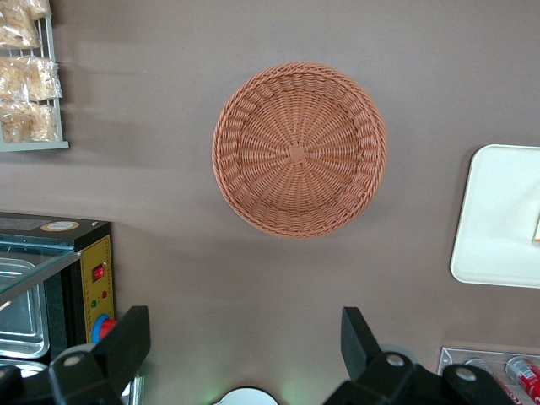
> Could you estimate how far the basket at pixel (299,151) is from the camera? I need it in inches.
Roughly 23.2 in
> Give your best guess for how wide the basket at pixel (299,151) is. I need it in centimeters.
Roughly 29.0 cm
